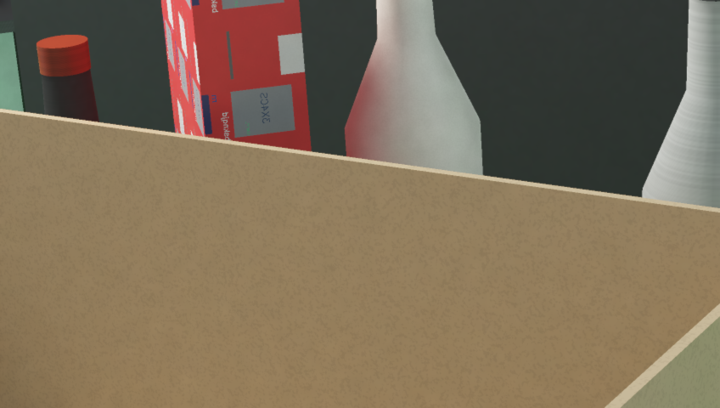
Distance of pixel (29,85) from the lens? Answer in a sentence.
Measured from the camera, pixel (29,85) is 167.6cm away.

What's the z-distance of pixel (44,359) from the camera? Answer in a sentence.
From the look of it, pixel (44,359) is 106.5cm from the camera.

Which is further into the scene, pixel (669,304) or pixel (77,260)? Answer in a sentence.
Looking at pixel (669,304) and pixel (77,260), the one further back is pixel (77,260).

What's the range from the camera to pixel (460,257)? Answer in a sentence.
From the viewpoint of this photo, pixel (460,257) is 88.2cm away.

